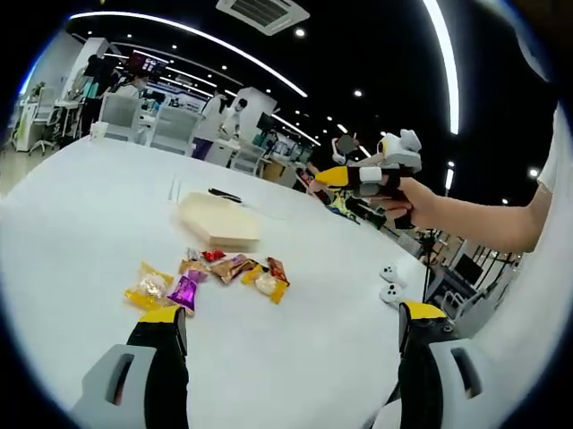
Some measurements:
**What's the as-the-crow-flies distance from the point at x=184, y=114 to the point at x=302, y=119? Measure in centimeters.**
463.9

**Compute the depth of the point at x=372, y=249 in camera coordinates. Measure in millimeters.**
938

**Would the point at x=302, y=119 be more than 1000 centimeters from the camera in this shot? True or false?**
False

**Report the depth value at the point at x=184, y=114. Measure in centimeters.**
134.5

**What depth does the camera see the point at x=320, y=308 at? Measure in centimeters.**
32.8

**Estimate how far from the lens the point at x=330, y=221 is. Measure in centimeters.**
108.9

